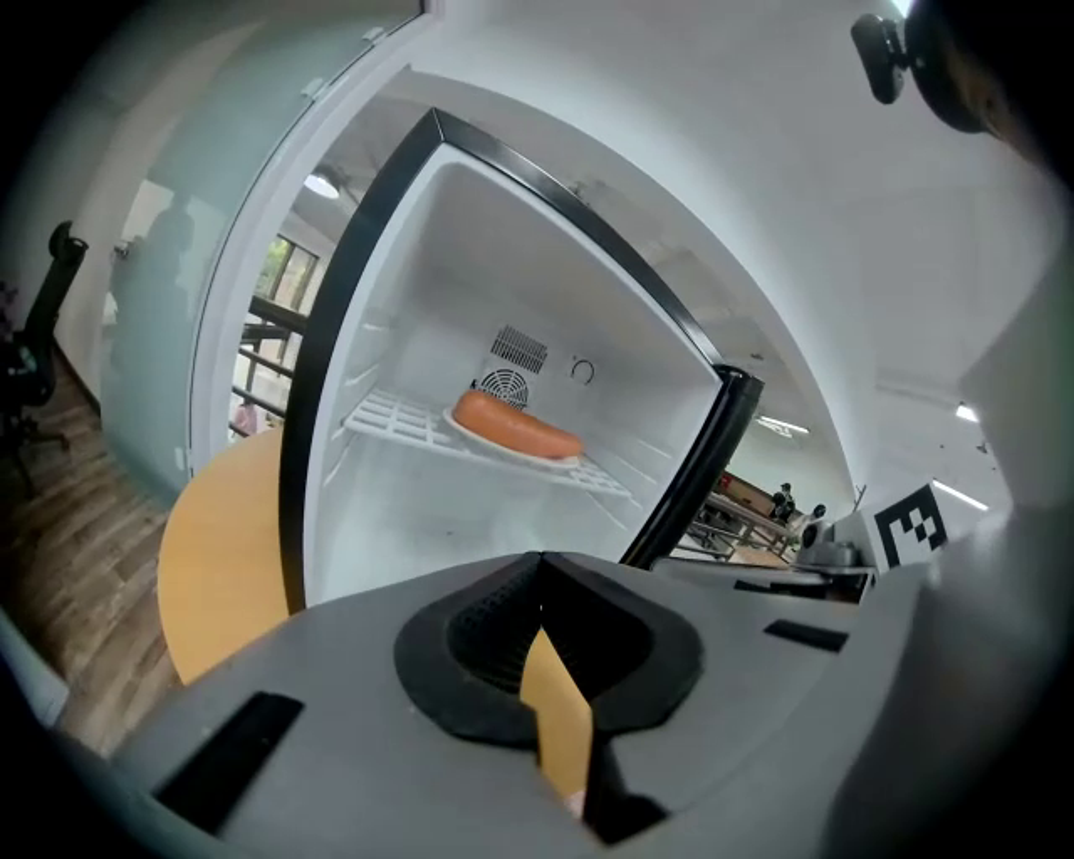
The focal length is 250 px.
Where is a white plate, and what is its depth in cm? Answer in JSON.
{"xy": [531, 460], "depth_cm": 24.8}
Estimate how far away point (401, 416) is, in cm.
22.3
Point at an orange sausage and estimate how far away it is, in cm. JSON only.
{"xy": [487, 416], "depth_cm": 23.1}
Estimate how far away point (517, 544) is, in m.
0.43
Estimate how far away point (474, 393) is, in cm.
23.5
